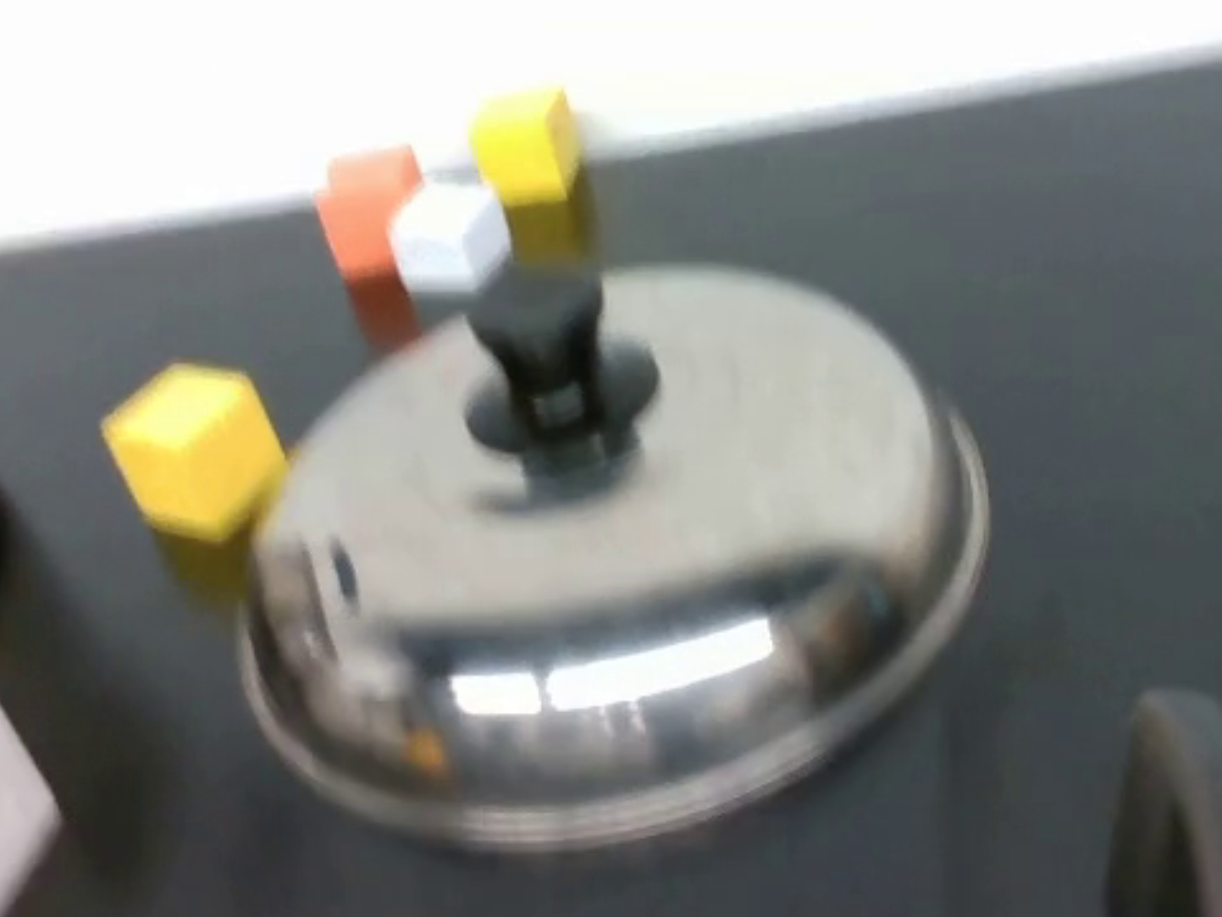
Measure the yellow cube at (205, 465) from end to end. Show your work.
Actual span ≈ 5.7 cm
Edge pixels: (160, 375), (236, 527)
Span in the image = √((236 − 160)² + (527 − 375)²) = 170 px
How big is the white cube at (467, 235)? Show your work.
Actual span ≈ 4.6 cm
Edge pixels: (392, 239), (509, 233)
Span in the image = √((509 − 392)² + (239 − 233)²) = 117 px
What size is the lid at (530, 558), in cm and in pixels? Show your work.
Actual span ≈ 19.3 cm
Edge pixels: (256, 562), (982, 552)
Span in the image = √((982 − 256)² + (562 − 552)²) = 726 px
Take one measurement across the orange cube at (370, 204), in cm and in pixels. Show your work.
Actual span ≈ 4.8 cm
Edge pixels: (362, 157), (382, 272)
Span in the image = √((382 − 362)² + (272 − 157)²) = 117 px
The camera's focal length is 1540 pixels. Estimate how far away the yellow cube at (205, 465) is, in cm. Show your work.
Distance from the camera = focal length × actual span ÷ span in the image = 1540 × 5.7 ÷ 170 = 51.6 cm
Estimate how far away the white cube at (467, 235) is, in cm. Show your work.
Distance from the camera = focal length × actual span ÷ span in the image = 1540 × 4.6 ÷ 117 = 60.5 cm
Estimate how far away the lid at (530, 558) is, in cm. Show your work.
Distance from the camera = focal length × actual span ÷ span in the image = 1540 × 19.3 ÷ 726 = 40.9 cm
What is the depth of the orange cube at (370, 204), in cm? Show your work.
Distance from the camera = focal length × actual span ÷ span in the image = 1540 × 4.8 ÷ 117 = 63.2 cm
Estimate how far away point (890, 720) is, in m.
0.361
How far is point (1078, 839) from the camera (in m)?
0.322
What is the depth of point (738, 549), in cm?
37.1
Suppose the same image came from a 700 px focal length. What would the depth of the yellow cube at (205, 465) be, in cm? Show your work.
Distance from the camera = focal length × actual span ÷ span in the image = 700 × 5.7 ÷ 170 = 23.5 cm
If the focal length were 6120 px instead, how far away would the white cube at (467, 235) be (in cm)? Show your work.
Distance from the camera = focal length × actual span ÷ span in the image = 6120 × 4.6 ÷ 117 = 240.6 cm
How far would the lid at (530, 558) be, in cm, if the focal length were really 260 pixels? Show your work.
Distance from the camera = focal length × actual span ÷ span in the image = 260 × 19.3 ÷ 726 = 6.9 cm
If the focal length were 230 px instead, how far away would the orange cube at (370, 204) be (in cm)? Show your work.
Distance from the camera = focal length × actual span ÷ span in the image = 230 × 4.8 ÷ 117 = 9.4 cm
